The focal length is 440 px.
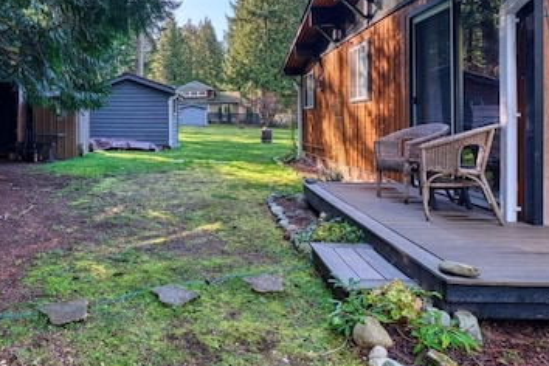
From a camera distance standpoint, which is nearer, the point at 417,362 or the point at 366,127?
the point at 417,362

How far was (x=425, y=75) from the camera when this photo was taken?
582cm

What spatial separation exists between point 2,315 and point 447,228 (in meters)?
3.29

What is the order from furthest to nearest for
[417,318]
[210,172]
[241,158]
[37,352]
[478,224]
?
1. [241,158]
2. [210,172]
3. [478,224]
4. [417,318]
5. [37,352]

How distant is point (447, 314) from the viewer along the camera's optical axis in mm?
2746

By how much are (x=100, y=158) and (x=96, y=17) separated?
7505mm

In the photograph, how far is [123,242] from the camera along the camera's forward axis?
421 cm

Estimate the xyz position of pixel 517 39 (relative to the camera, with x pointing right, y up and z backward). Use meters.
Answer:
(2.01, 1.25, -4.11)

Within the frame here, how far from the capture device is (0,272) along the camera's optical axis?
125 inches

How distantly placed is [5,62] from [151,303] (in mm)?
5399

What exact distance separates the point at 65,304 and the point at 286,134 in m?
25.2

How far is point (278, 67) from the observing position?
74.5ft

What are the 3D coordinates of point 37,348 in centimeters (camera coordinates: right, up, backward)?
(-122, -85, -221)

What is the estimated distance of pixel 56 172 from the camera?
8479 mm

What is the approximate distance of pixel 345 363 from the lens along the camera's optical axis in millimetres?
2422

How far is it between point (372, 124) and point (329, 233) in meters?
3.37

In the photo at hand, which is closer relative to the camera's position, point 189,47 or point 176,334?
point 176,334

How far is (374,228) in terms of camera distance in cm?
384

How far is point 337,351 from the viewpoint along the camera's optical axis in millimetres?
2520

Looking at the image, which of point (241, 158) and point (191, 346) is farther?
point (241, 158)

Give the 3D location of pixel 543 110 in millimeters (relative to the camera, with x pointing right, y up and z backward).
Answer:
(2076, 608, -3964)

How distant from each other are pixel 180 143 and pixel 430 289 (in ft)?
55.9

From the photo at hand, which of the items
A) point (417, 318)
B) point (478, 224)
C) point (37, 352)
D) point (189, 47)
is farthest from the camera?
point (189, 47)
